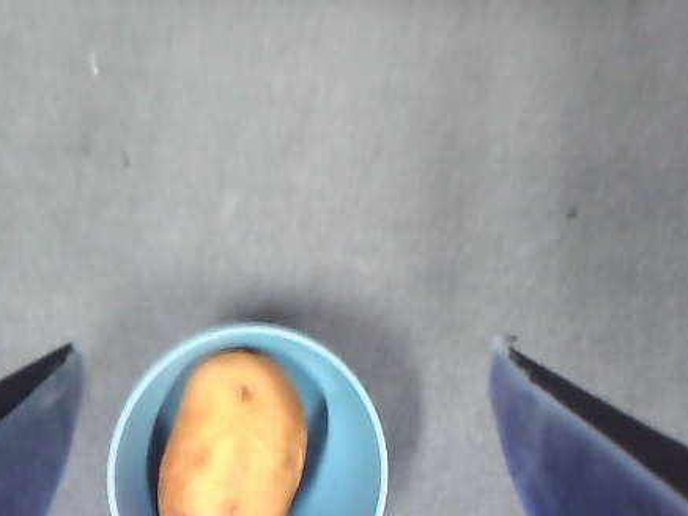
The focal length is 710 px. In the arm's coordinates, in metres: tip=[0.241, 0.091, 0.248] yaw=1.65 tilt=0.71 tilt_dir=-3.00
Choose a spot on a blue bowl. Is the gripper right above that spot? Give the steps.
Blue bowl: pixel (351, 477)
Spot straight below the gripper: (316, 431)
Error right in the image ≈ 0.017 m
Error up in the image ≈ -0.021 m
Image right, in the arm's axes = (cos(yaw), sin(yaw)) = (cos(1.65), sin(1.65)) = (-0.079, 0.997)
Image up, in the arm's axes = (-sin(yaw), cos(yaw)) = (-0.997, -0.079)
Move = error right × image right + error up × image up = 0.017 × (-0.079, 0.997) + (-0.021) × (-0.997, -0.079) = (0.020, 0.019) m
New position = tip + move = (0.241, 0.091) + (0.020, 0.019) = (0.261, 0.110) m
Length of the move = √(0.020² + 0.019²) = 0.028 m
Lined up (within 0.02 m)? 0.028 ≥ 0.02, so no
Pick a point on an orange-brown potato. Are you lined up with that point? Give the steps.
Orange-brown potato: pixel (235, 458)
Spot straight below the gripper: (316, 431)
Error right in the image ≈ -0.032 m
Error up in the image ≈ -0.014 m
Image right, in the arm's axes = (cos(yaw), sin(yaw)) = (cos(1.65), sin(1.65)) = (-0.079, 0.997)
Image up, in the arm's axes = (-sin(yaw), cos(yaw)) = (-0.997, -0.079)
Move = error right × image right + error up × image up = -0.032 × (-0.079, 0.997) + (-0.014) × (-0.997, -0.079) = (0.016, -0.031) m
New position = tip + move = (0.241, 0.091) + (0.016, -0.031) = (0.257, 0.060) m
Length of the move = √(0.016² + (-0.031)²) = 0.035 m
Lined up (within 0.02 m)? 0.035 ≥ 0.02, so no
